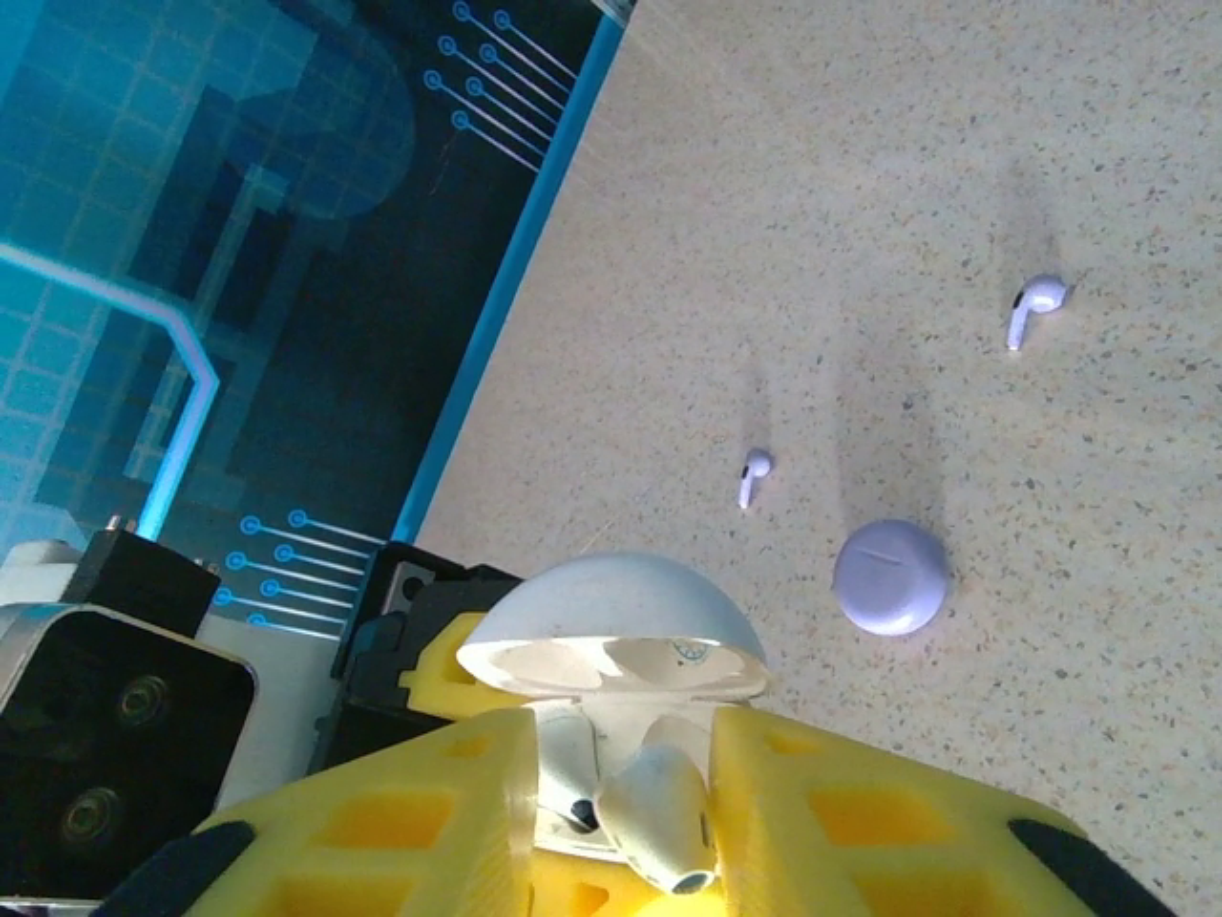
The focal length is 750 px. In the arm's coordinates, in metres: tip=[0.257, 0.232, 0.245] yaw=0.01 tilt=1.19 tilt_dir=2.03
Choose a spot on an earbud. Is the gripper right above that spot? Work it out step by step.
Earbud: at (1045, 291)
Where the gripper would land: (652, 748)
Error right in the image ≈ 0.023 m
Error up in the image ≈ 0.202 m
Image right, in the arm's axes = (cos(yaw), sin(yaw)) = (cos(0.01), sin(0.01)) = (1.000, 0.010)
Image up, in the arm's axes = (-sin(yaw), cos(yaw)) = (-0.010, 1.000)
Move = error right × image right + error up × image up = 0.023 × (1.000, 0.010) + 0.202 × (-0.010, 1.000) = (0.021, 0.202) m
Goal = tip + move = (0.257, 0.232) + (0.021, 0.202) = (0.278, 0.434) m
Length of the move = √(0.021² + 0.202²) = 0.203 m
Lined up (within 0.02 m)? 0.203 ≥ 0.02, so no
